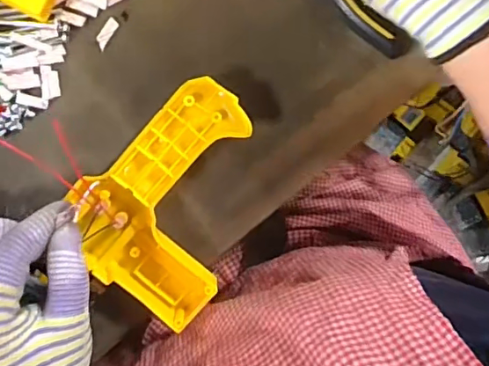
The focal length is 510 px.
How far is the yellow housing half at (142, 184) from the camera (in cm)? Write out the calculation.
Edges: (250, 119), (93, 276)
Actual size ≈ 15.1 cm
Apparent size = √((250 - 93)² + (276 - 119)²) = 222 px
Distance = focal length · actual size / apparent size = 510 · 15.1 / 222 = 34.7 cm
